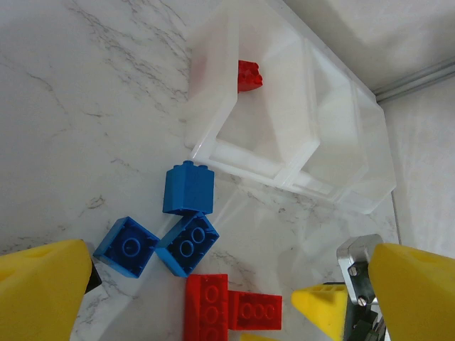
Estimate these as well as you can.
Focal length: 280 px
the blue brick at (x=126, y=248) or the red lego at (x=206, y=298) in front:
The blue brick
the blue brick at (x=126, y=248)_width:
3 centimeters
